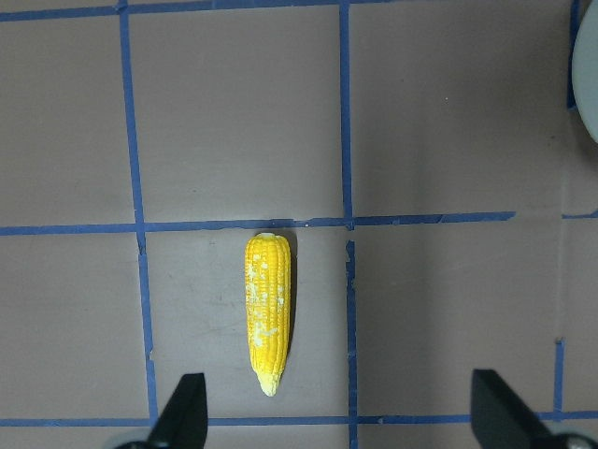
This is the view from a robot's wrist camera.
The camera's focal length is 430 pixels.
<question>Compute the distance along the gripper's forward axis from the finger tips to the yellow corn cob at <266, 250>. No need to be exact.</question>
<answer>That'd be 11 in.</answer>
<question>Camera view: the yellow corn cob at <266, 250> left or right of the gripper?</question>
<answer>It's left for the yellow corn cob at <266, 250>.</answer>
